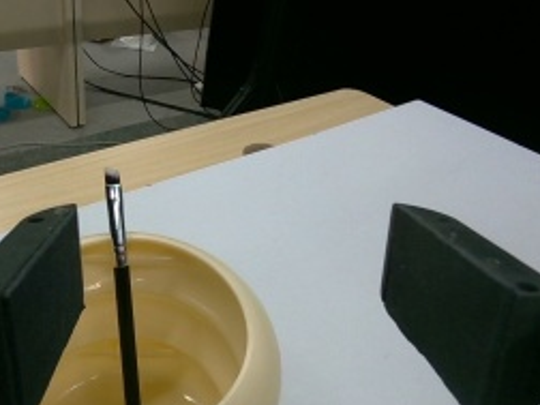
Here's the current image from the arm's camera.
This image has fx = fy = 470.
[INFO] more remote of the point at column 431, row 395 and the upright brush at pixel column 121, row 307: the point at column 431, row 395
[INFO] more remote of the point at column 290, row 88 and the point at column 346, row 116: the point at column 290, row 88
[INFO] more remote of the point at column 110, row 3 and the point at column 232, row 176: the point at column 110, row 3
[INFO] more remote of the point at column 219, row 163 and the point at column 148, row 67: the point at column 148, row 67
[INFO] Euclidean the point at column 290, row 88–the point at column 148, row 67: 1.069 meters
[INFO] true distance the point at column 346, row 116 to the upright brush at pixel column 121, row 307: 0.480 meters
[INFO] estimated 3D distance, the point at column 110, row 3 to the point at column 431, row 395: 1.596 meters
